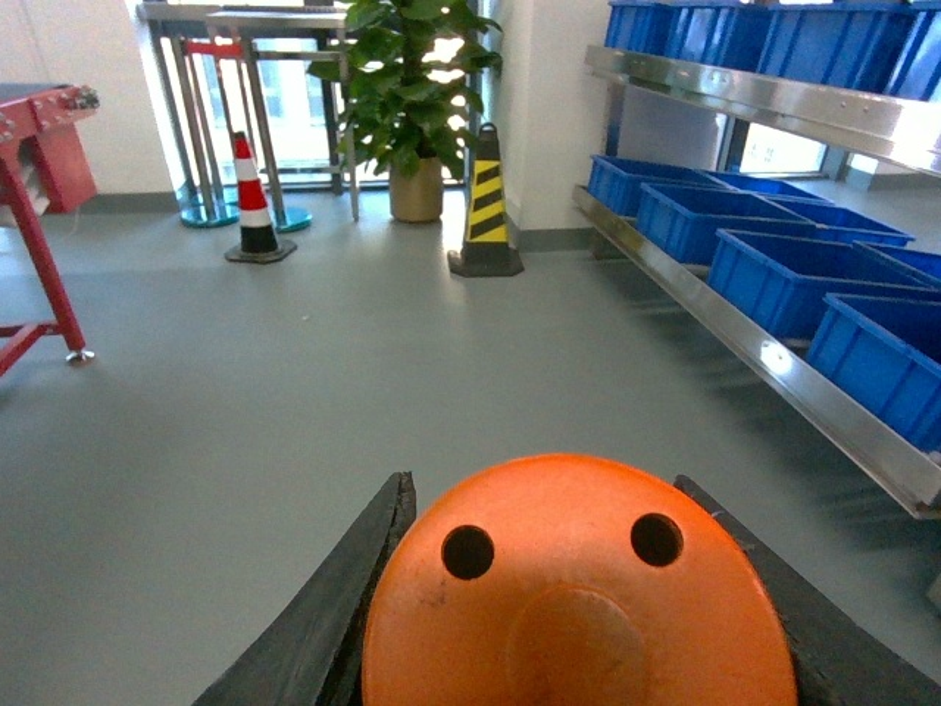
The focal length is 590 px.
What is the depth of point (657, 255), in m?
1.94
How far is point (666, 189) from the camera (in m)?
2.12
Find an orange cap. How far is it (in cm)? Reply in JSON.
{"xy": [563, 580], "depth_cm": 6.4}
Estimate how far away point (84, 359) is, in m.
2.01
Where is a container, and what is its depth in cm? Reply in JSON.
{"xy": [877, 346], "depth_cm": 117.5}
